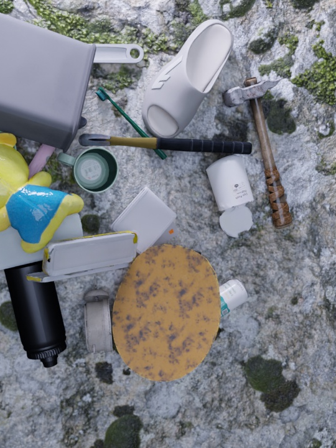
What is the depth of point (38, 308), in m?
1.046
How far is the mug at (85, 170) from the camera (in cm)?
107.6
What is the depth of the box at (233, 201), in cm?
116.1
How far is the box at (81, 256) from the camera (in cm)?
105.0
